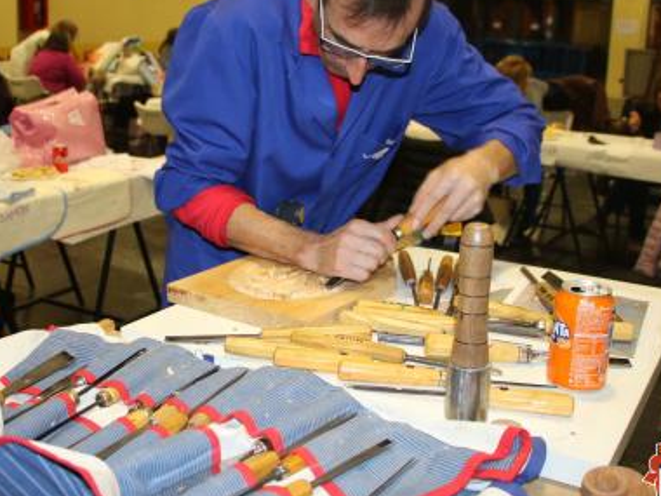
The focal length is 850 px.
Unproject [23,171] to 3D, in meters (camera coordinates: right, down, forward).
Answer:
(-1.30, -0.32, 3.50)

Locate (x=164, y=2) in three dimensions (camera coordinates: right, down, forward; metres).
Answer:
(-2.19, -3.24, 10.96)

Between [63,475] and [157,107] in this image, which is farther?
[157,107]

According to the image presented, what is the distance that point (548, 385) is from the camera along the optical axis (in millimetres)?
1359

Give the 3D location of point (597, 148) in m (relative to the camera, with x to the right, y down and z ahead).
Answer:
(1.66, -0.62, 5.46)

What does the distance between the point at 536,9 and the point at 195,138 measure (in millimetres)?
15141

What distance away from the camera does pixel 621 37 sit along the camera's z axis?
45.3 feet

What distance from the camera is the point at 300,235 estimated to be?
64.9 inches

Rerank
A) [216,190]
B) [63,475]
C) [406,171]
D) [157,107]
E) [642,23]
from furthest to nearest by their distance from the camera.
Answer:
[642,23], [157,107], [406,171], [216,190], [63,475]

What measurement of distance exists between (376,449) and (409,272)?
0.77m

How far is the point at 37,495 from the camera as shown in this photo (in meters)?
0.88

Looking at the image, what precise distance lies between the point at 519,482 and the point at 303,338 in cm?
46

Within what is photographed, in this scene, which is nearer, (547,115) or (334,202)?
(334,202)

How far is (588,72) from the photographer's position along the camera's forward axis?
15117 mm

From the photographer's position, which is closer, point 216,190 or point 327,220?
point 216,190

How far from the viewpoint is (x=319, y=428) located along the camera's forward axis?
1.11 meters

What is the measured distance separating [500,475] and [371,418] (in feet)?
0.58

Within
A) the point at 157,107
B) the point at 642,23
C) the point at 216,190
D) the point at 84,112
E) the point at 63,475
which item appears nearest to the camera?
the point at 63,475

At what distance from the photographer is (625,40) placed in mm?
13796

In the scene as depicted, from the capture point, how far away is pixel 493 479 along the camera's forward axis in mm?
1057

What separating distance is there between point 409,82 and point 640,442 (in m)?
2.11

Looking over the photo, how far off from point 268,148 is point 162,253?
154 inches

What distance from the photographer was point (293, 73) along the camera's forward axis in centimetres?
172
